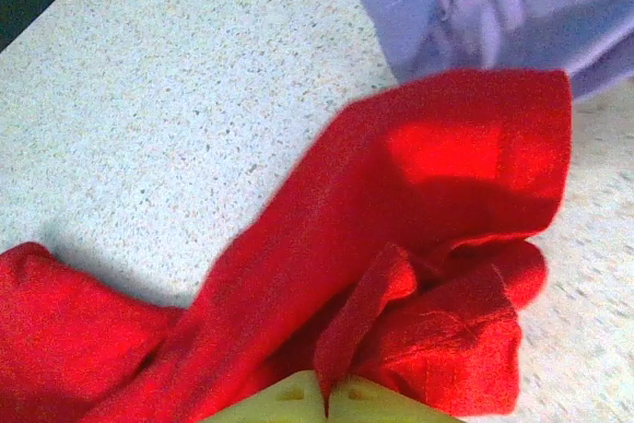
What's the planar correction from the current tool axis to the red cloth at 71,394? left by 7.7 in, then down by 7.2 in
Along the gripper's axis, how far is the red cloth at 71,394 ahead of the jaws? 6.8 in
